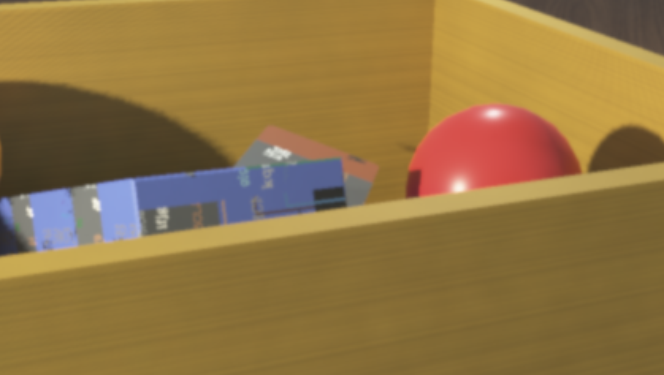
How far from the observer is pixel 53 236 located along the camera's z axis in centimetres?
42.2

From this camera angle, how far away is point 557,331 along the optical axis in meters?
0.333

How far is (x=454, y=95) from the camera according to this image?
0.607 meters

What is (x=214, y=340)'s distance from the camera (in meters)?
0.289

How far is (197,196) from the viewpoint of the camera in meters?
0.357

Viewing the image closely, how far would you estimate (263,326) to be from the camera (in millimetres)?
293

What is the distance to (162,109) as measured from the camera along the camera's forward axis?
57.2cm

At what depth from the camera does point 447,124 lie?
1.353ft

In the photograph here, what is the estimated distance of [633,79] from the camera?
1.549 ft
